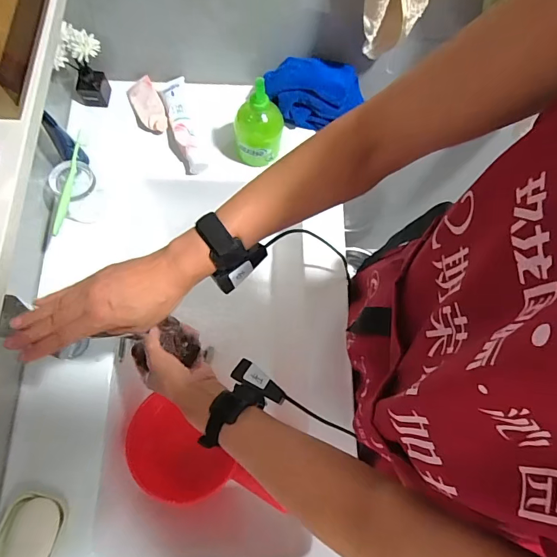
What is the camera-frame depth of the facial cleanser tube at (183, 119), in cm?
72.9
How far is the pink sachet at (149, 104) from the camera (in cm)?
74.3
